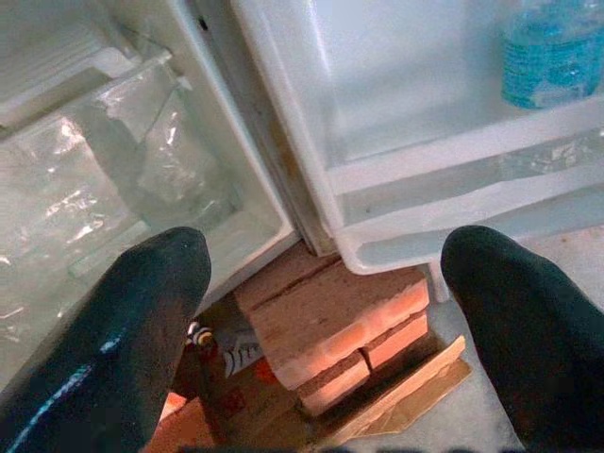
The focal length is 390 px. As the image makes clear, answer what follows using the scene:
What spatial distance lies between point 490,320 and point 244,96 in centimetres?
28.5

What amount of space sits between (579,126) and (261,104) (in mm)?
233

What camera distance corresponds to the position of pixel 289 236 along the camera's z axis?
1.651 feet

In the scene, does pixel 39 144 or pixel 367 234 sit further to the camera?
pixel 39 144

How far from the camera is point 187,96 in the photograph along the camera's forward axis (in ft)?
1.42

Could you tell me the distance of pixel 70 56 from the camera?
14.66 inches

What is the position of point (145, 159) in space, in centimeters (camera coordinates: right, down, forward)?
(-18.5, -8.1, 44.9)

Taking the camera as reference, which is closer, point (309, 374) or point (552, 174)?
point (552, 174)

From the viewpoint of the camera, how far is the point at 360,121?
336 mm

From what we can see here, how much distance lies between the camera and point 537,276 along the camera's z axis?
2.68 inches

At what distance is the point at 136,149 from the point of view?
43.7 cm

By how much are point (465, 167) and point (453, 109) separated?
2.67 inches

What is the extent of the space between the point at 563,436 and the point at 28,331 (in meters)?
0.59

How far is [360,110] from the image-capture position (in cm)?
33.2

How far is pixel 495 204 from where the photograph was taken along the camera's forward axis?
29.5 centimetres

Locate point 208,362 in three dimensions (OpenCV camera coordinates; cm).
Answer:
(-16.9, 24.1, 68.3)

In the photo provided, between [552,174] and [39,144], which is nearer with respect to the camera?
[552,174]
